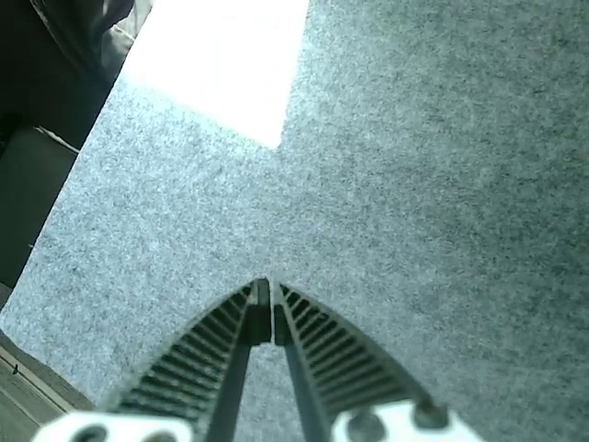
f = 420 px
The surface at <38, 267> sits 316 millimeters from the camera.
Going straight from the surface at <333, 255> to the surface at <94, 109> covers 327 millimeters.
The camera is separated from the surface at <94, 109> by 452 millimeters.
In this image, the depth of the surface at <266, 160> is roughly 290 millimeters.
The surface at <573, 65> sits 255 millimeters from the camera.
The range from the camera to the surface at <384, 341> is 268 millimeters.
